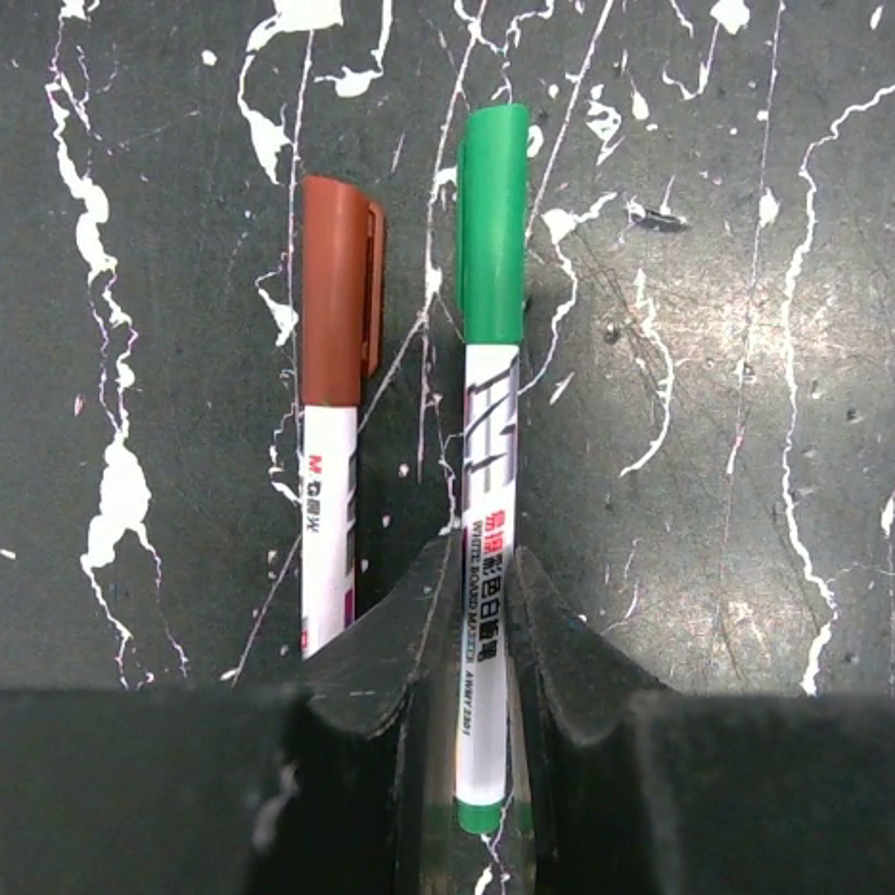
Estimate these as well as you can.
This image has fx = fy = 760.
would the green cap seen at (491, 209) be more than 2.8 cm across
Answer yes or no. No
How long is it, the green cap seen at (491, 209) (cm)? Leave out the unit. 4.1
